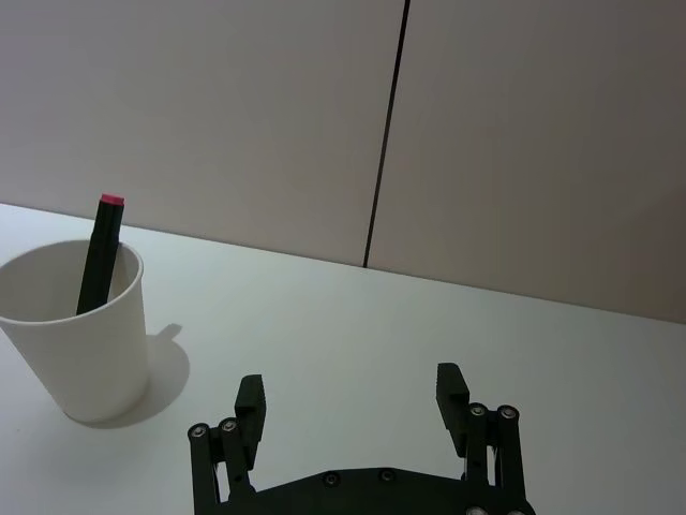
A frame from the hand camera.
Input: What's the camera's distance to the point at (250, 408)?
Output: The point at (250, 408) sits about 0.156 metres away.
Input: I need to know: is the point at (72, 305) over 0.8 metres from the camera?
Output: No
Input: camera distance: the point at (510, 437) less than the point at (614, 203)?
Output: Yes
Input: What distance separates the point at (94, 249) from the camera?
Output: The point at (94, 249) sits about 0.283 metres away.
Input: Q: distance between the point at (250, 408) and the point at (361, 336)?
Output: Around 0.261 metres.
